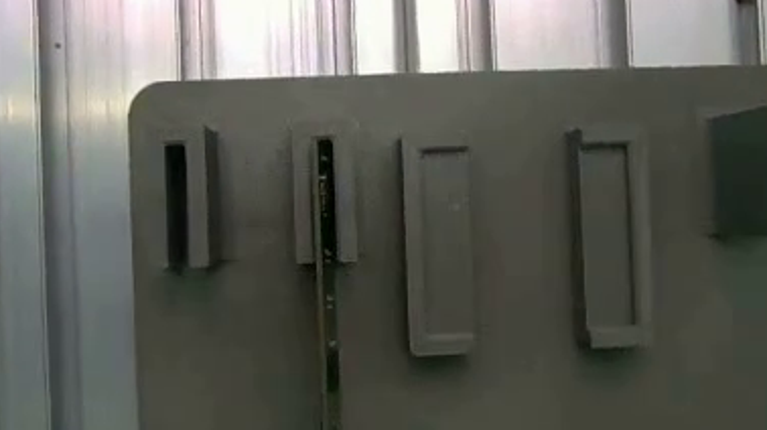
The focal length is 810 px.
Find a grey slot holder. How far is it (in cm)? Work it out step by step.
Location: (607, 157)
Edge pixels: (605, 126), (616, 347)
Span in the image = sqrt((616 - 605)**2 + (347 - 126)**2) = 221 px
Real span ~ 5.8 cm
Depth = focal length * real span / span in the image = 810 * 5.8 / 221 = 21.3 cm
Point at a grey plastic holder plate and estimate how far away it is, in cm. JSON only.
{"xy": [601, 406], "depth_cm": 22.0}
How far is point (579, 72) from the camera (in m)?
0.223
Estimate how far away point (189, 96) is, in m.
0.219
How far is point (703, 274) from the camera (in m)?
0.222
